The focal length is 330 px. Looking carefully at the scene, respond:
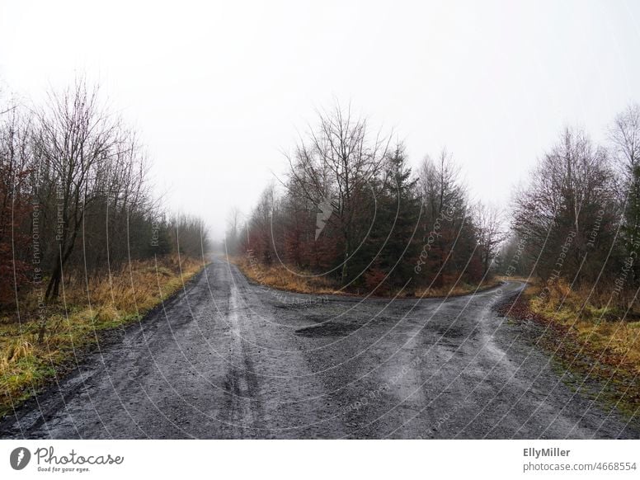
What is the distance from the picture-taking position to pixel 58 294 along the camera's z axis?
1130 centimetres

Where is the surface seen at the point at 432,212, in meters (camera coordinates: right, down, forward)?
(9.68, -2.37, 28.38)

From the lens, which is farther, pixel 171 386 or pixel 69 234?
pixel 69 234

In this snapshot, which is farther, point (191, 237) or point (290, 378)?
point (191, 237)

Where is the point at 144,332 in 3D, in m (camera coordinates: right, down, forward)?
(-4.49, 2.38, 8.56)

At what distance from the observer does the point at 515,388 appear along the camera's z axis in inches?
209

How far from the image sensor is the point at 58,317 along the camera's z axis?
904 centimetres

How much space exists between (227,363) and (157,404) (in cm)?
186

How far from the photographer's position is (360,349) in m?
7.45

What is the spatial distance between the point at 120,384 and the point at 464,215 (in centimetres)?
3116

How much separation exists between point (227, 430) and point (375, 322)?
7434 mm

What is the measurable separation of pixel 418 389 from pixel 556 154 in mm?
22576

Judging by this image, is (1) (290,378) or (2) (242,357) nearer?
(1) (290,378)

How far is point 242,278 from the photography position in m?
25.1

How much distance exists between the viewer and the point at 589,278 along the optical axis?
1446 cm

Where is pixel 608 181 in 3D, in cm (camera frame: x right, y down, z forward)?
(1689, -346, 1926)

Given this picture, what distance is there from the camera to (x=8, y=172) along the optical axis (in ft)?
29.7

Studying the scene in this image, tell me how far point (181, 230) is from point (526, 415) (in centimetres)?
4643

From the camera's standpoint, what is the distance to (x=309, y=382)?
17.7ft

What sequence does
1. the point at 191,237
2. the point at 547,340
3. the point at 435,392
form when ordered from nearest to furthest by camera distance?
1. the point at 435,392
2. the point at 547,340
3. the point at 191,237

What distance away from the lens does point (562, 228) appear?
58.7ft

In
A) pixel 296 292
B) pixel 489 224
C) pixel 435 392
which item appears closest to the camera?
pixel 435 392

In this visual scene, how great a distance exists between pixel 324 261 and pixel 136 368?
1613 centimetres
